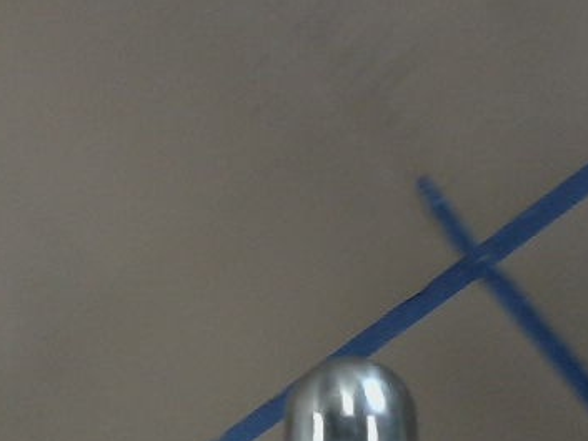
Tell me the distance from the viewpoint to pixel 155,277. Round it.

32 centimetres

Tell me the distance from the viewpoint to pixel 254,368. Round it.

32 centimetres

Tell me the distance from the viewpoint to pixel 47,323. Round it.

33 centimetres

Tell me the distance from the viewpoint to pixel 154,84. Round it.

32 centimetres

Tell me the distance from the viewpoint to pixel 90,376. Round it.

33 centimetres

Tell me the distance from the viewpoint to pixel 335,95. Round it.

31 centimetres

